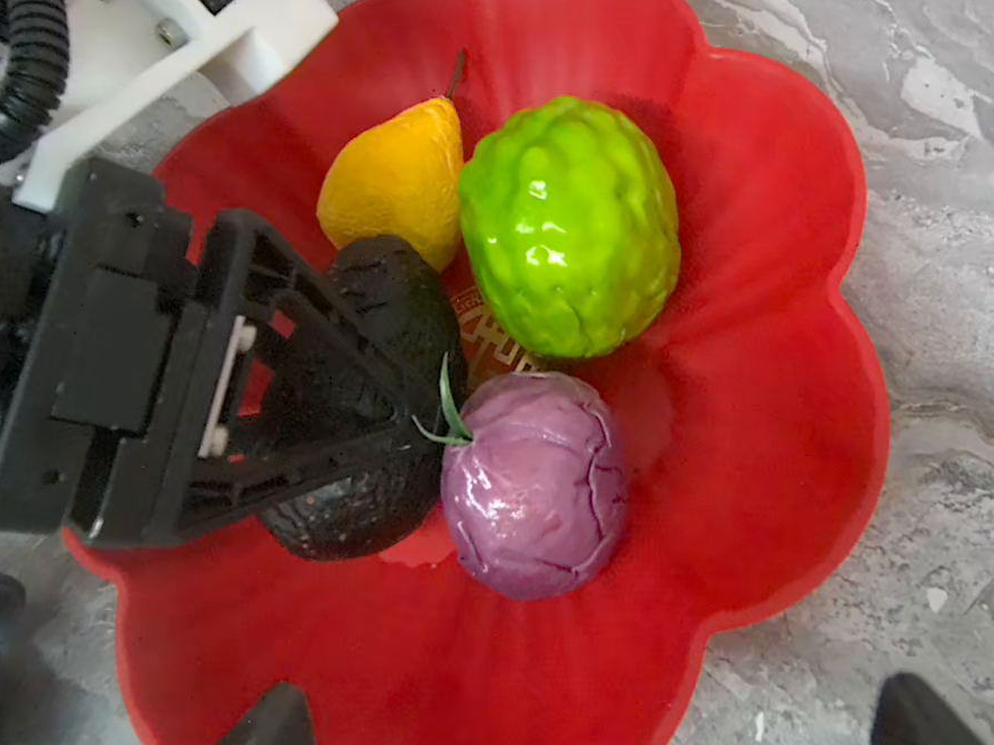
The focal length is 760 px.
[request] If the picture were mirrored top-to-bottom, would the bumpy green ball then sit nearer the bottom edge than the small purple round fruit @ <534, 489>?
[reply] Yes
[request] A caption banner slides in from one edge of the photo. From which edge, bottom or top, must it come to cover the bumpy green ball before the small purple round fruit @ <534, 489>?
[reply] Top
